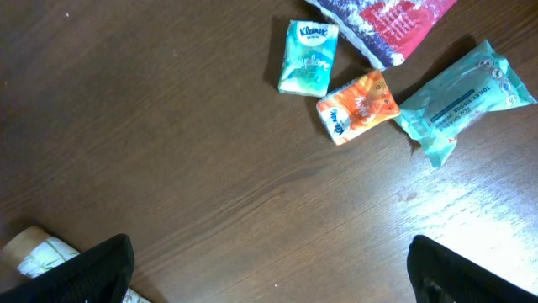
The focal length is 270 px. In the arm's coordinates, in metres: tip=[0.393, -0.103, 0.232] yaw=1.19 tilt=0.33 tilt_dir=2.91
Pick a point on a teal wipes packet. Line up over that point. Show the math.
Teal wipes packet: pixel (479, 87)
Spot straight below the gripper: (277, 158)
Offset right in the picture ≈ 0.201 m
Offset up in the picture ≈ 0.081 m
Picture right, in the arm's axes = (cos(yaw), sin(yaw)) = (cos(1.19), sin(1.19)) = (0.372, 0.928)
Picture up, in the arm's axes = (-sin(yaw), cos(yaw)) = (-0.928, 0.372)
Move = offset right × picture right + offset up × picture up = 0.201 × (0.372, 0.928) + 0.081 × (-0.928, 0.372) = (0.000, 0.217) m
New position = tip + move = (0.393, -0.103) + (0.000, 0.217) = (0.393, 0.114) m
Distance to move = √(0.000² + 0.217²) = 0.217 m
Lined up before moving (within 0.02 m)? 0.217 ≥ 0.02, so no
